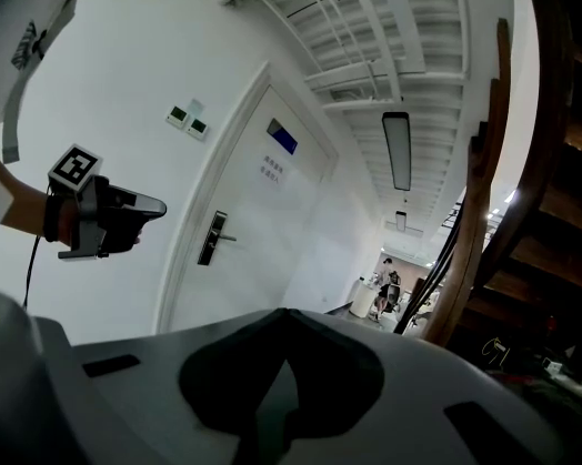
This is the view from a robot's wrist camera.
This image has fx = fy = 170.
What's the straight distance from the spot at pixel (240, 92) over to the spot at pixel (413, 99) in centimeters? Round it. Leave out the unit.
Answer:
138
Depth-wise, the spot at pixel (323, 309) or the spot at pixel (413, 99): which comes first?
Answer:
spot at pixel (413, 99)
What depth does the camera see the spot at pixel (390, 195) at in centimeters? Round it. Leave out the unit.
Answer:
290
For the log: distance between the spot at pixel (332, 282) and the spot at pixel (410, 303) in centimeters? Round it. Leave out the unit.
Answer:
136
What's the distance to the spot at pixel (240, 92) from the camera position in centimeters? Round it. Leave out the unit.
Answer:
75
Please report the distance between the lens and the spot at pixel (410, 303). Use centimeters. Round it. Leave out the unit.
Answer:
227
